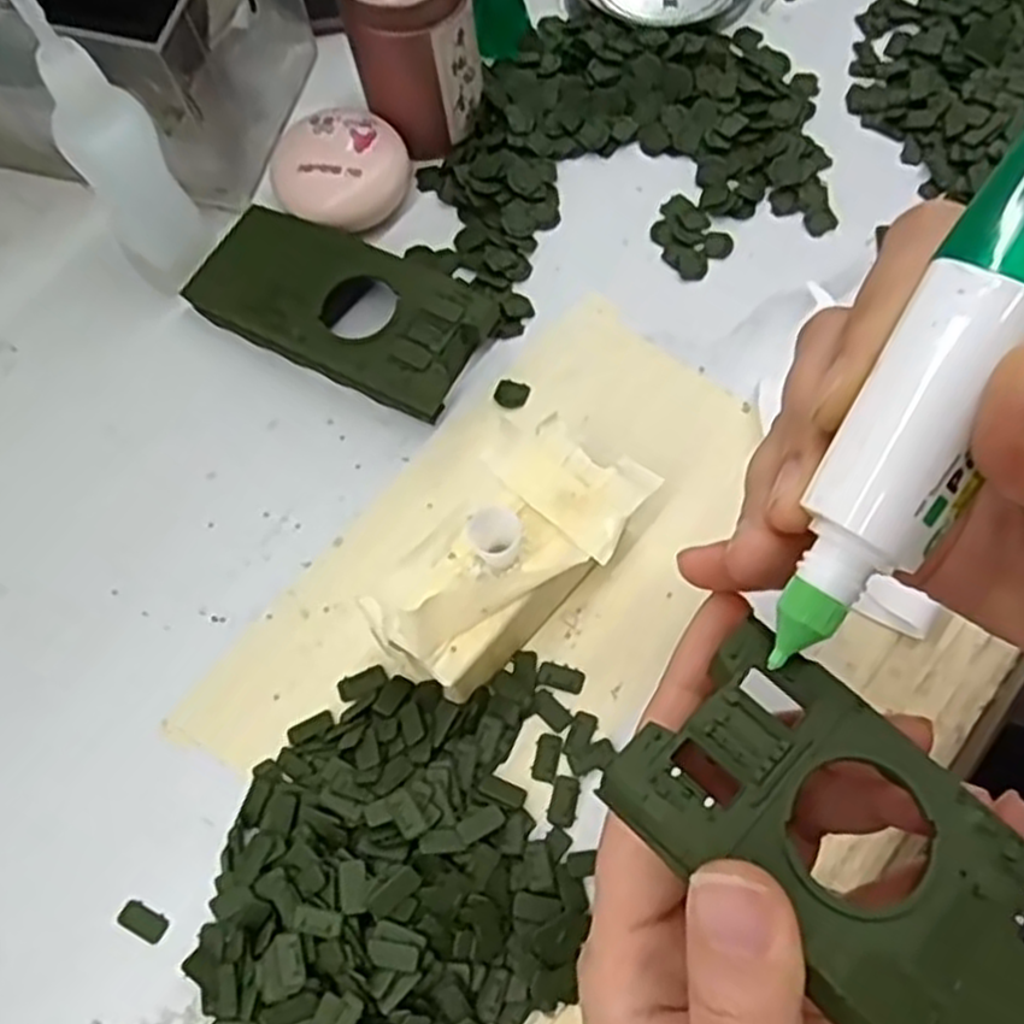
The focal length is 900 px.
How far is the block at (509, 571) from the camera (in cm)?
26.4
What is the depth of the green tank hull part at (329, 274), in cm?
31.2
